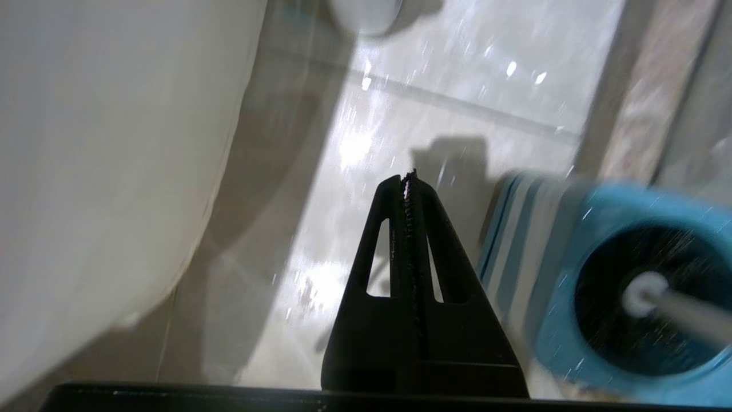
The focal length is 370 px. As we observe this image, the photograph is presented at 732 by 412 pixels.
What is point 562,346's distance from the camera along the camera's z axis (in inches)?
7.11

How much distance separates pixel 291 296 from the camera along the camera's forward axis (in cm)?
36.4

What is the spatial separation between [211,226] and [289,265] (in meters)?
0.086

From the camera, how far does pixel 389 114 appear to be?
13.45 inches

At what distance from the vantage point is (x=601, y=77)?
1.078ft

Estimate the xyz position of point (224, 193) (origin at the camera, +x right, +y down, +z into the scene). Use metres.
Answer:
(-0.141, -0.013, 0.356)

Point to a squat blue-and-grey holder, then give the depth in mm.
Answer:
[624, 286], 185 mm

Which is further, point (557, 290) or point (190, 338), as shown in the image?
point (190, 338)

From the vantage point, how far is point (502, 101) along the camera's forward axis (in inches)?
13.19

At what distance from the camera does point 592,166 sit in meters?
0.312

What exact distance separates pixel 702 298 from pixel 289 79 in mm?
332

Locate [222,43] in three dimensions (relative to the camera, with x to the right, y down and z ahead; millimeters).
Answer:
(-116, -128, 286)

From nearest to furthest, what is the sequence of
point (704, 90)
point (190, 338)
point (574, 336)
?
point (574, 336)
point (704, 90)
point (190, 338)

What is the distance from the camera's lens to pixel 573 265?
178mm

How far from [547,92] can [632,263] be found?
20.2 centimetres

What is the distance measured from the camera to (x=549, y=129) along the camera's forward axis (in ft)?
1.100

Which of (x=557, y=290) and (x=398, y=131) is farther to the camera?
(x=398, y=131)

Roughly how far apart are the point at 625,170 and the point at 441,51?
0.607 feet
